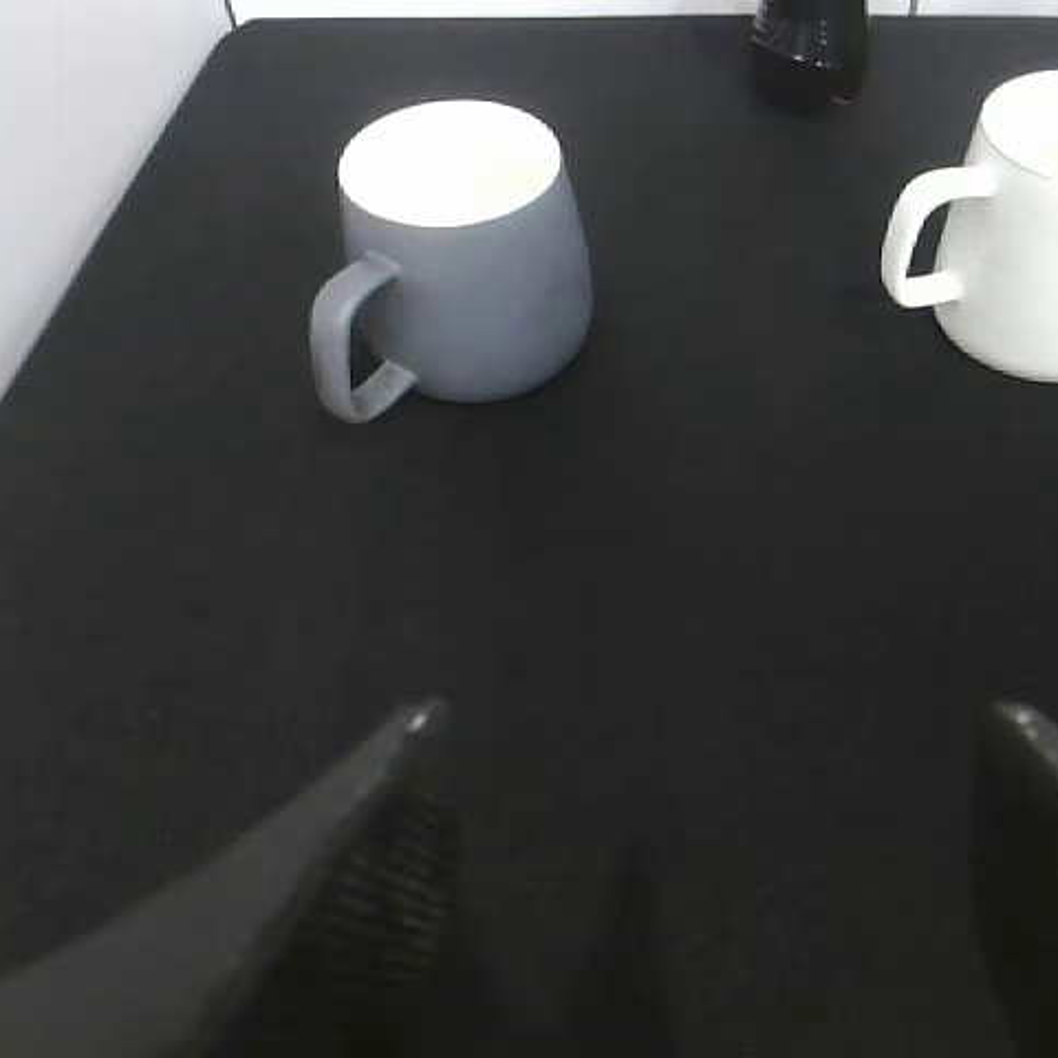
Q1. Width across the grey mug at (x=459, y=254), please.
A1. About 9.0 cm, judging by the image.

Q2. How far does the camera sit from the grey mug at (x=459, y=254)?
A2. Maybe 36.3 cm.

